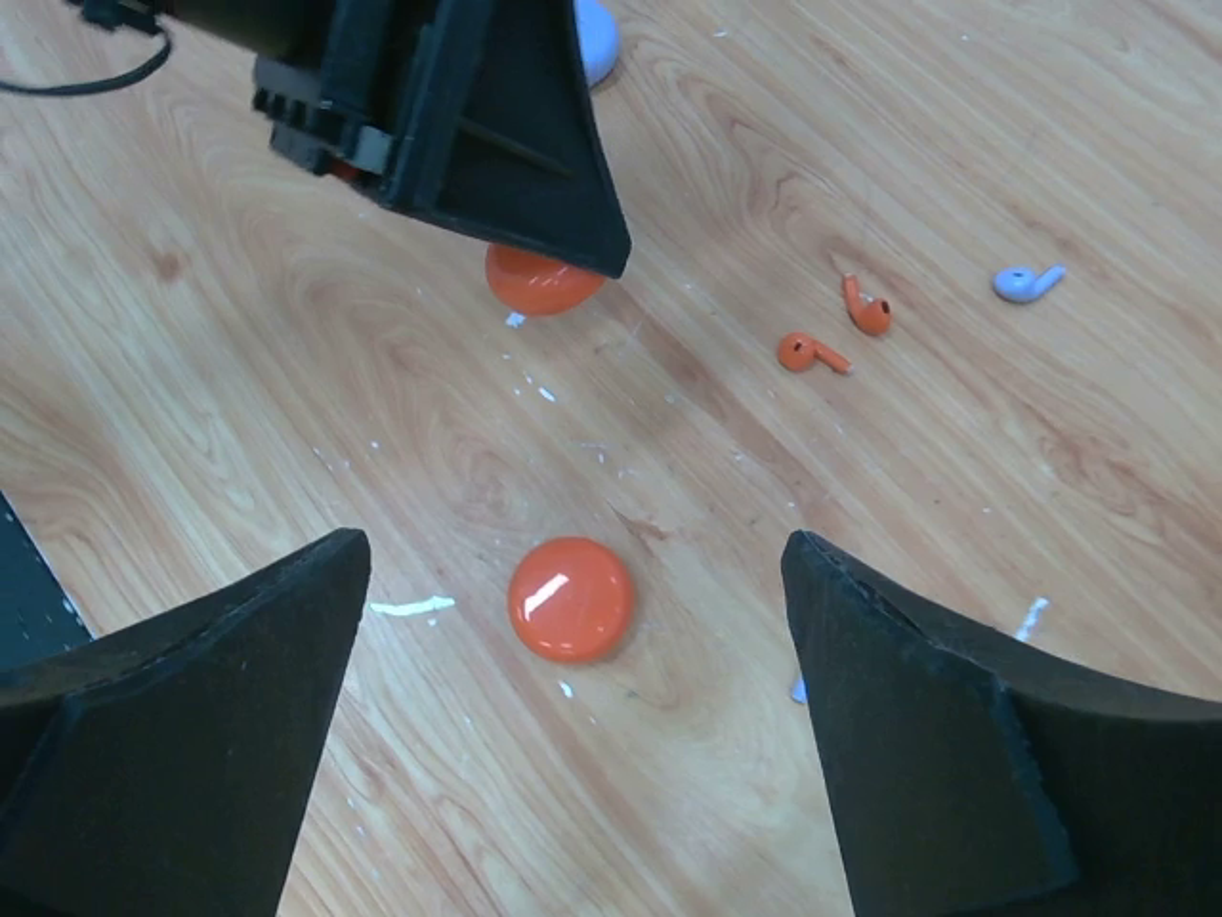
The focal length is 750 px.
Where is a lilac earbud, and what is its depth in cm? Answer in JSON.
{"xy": [1016, 285], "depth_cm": 33.1}
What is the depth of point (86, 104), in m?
0.39
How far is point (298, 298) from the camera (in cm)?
35.0
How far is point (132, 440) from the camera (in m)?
0.33
